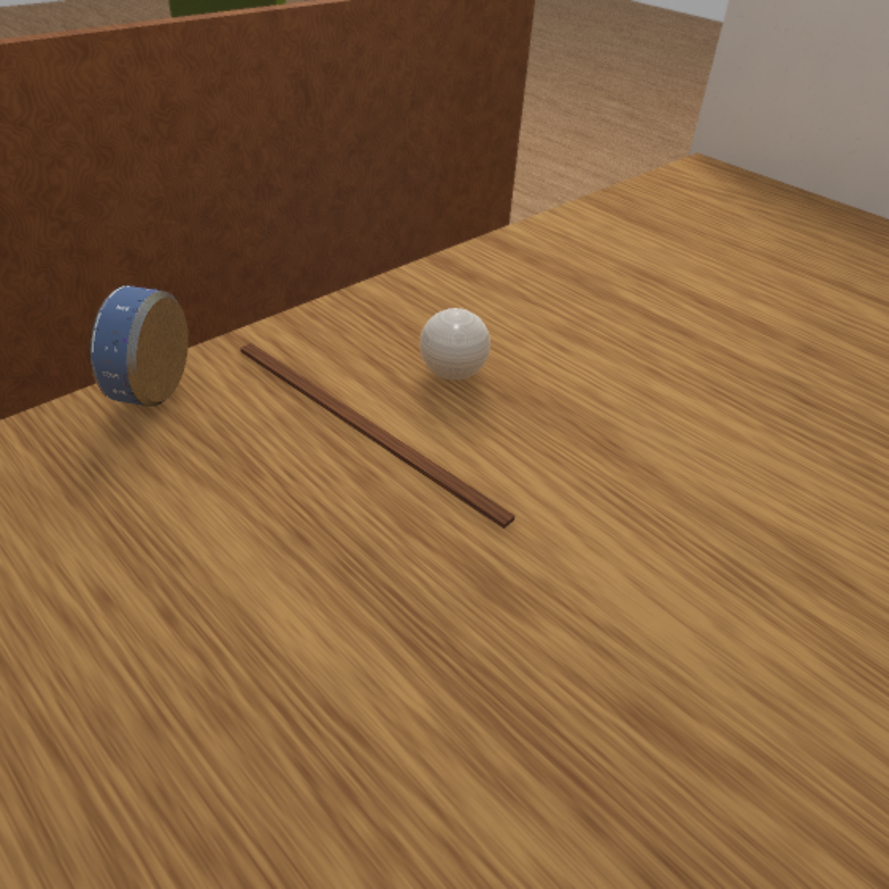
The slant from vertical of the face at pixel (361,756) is 90 deg.
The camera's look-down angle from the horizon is 41 deg.
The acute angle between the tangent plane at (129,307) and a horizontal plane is 15 deg.
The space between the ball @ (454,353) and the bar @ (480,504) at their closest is 7.0 cm.
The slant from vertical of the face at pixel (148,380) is 0 deg.
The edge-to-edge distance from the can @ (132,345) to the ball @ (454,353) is 18.0 cm.
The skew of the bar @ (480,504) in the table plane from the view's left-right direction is 42 deg.
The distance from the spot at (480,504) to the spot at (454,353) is 13.4 cm.
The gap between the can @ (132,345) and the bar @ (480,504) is 4.7 cm.
